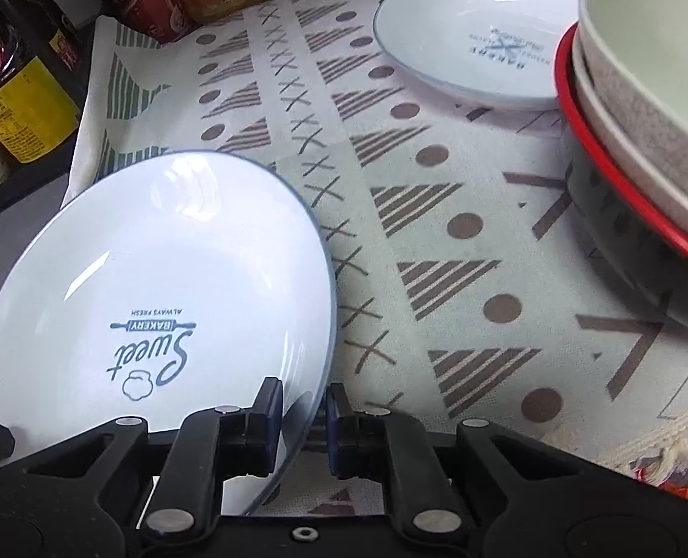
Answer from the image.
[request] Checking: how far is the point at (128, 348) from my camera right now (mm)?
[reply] 189 mm
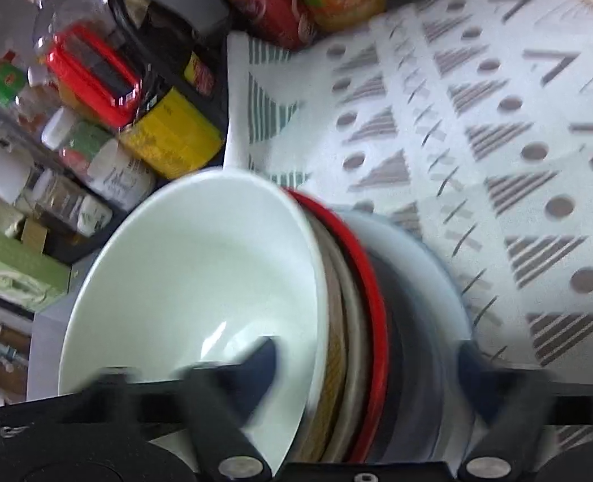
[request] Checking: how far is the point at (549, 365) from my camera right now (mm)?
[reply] 178 mm
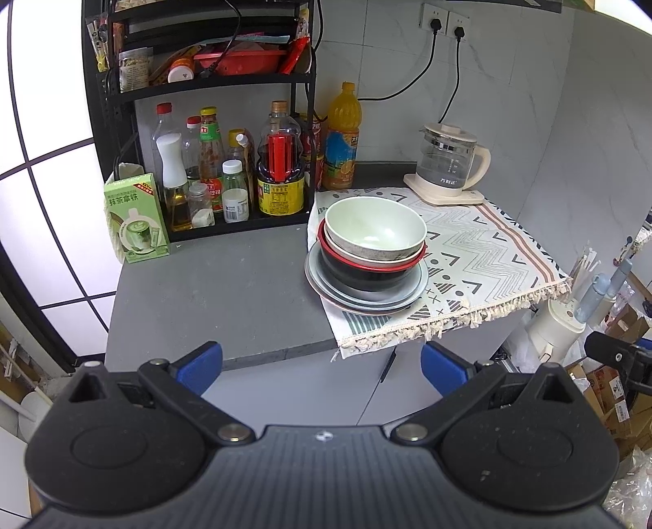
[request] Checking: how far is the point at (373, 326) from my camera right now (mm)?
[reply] 446 mm
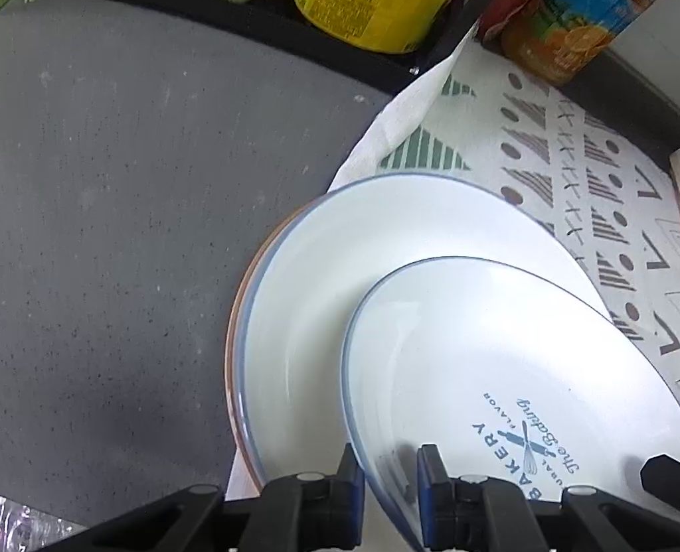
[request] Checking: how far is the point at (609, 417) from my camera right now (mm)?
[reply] 190 mm
